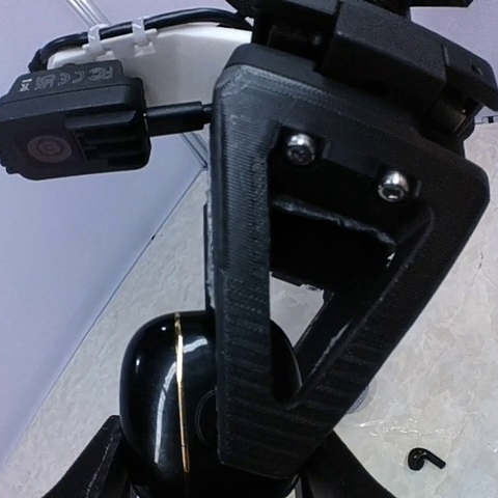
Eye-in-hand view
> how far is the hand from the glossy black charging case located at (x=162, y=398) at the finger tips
1.1 inches.
